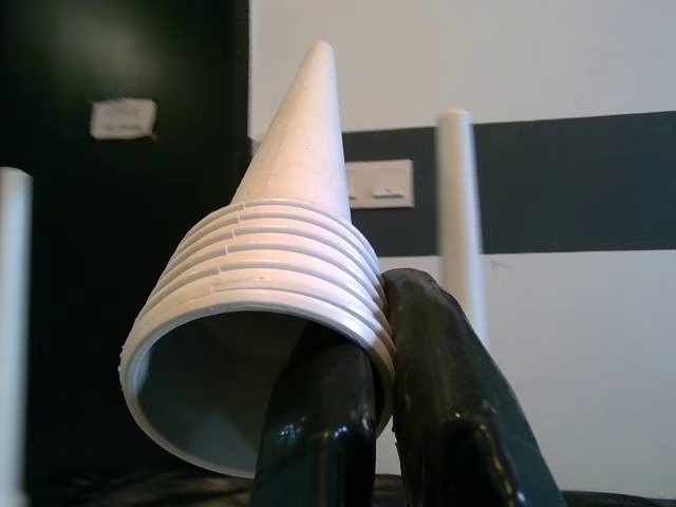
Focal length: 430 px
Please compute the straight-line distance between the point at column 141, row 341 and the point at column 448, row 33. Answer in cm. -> They're about 95.0 cm apart.
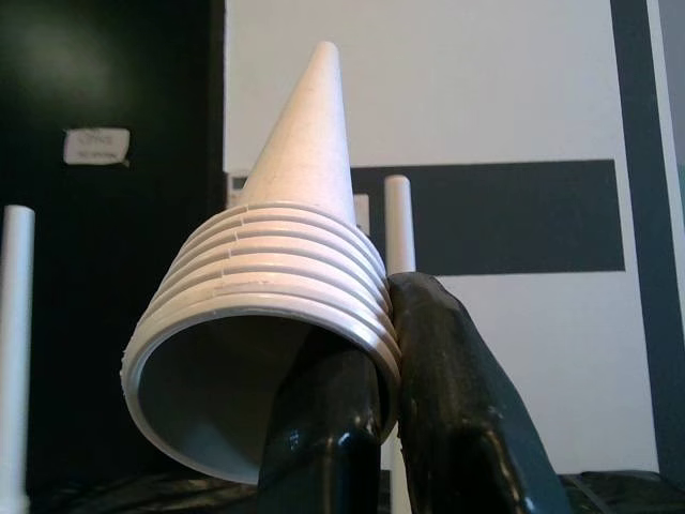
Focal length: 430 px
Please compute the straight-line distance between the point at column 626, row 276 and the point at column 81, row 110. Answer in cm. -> They're about 119.6 cm apart.
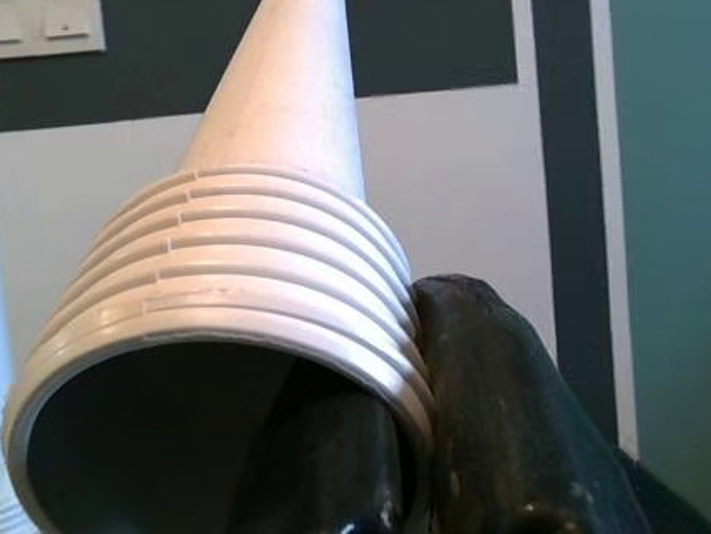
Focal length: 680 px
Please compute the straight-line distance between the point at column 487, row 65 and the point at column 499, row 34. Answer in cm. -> They're about 4.0 cm apart.
